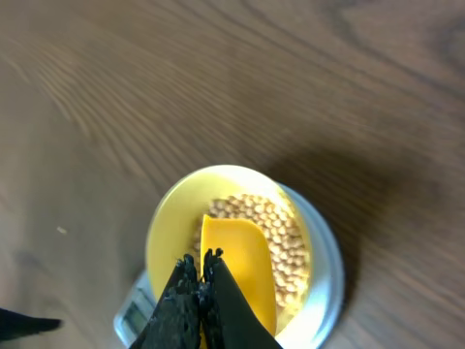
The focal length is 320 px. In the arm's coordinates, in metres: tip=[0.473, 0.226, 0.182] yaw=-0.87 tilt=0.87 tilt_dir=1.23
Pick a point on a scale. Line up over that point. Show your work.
Scale: at (306, 331)
Spot straight below the gripper: (298, 278)
Offset right in the picture: about -0.001 m
Offset up in the picture: about -0.035 m
Picture right, in the arm's axes = (cos(yaw), sin(yaw)) = (cos(-0.87), sin(-0.87)) = (0.645, -0.764)
Picture up, in the arm's axes = (-sin(yaw), cos(yaw)) = (0.764, 0.645)
Move = offset right * picture right + offset up * picture up = -0.001 * (0.645, -0.764) + (-0.035) * (0.764, 0.645) = (-0.027, -0.022) m
New position = tip + move = (0.473, 0.226) + (-0.027, -0.022) = (0.446, 0.204) m
Length of the move = sqrt((-0.027)^2 + (-0.022)^2) = 0.035 m
Lined up before the move (within 0.02 m)? 0.035 >= 0.02, so no
